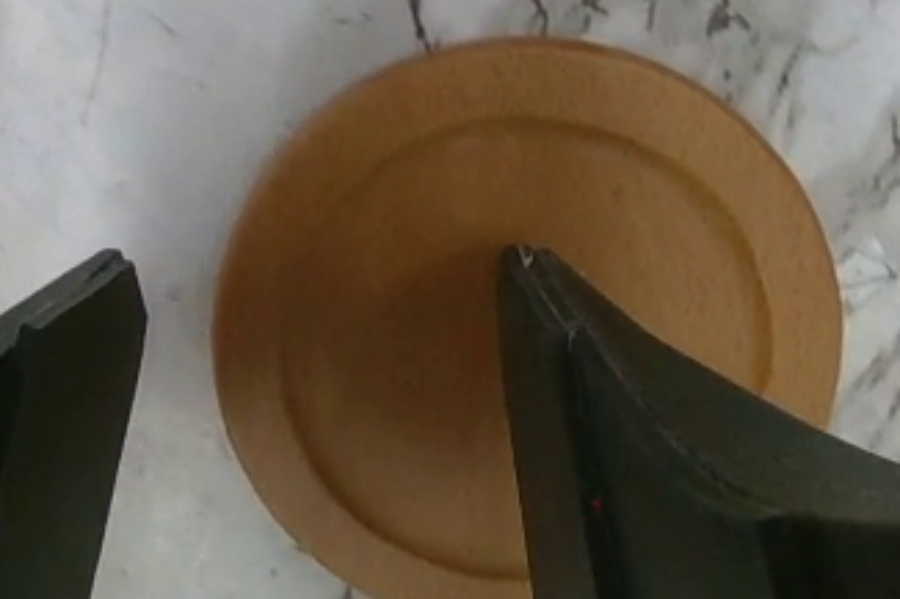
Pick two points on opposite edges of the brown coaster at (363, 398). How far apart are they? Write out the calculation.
Physical size ≈ 8.9 cm
Opposite edges: (258, 487), (757, 136)
Size in pixels = √((757 - 258)² + (487 - 136)²) = 610 px
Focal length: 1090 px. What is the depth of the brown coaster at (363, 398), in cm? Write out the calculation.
Depth = focal length × physical size / size in pixels = 1090 × 8.9 / 610 = 15.9 cm
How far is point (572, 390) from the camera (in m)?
0.10
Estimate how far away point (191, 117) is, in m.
0.16
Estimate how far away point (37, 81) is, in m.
0.16
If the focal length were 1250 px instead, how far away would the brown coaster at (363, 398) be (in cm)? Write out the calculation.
Depth = focal length × physical size / size in pixels = 1250 × 8.9 / 610 = 18.2 cm
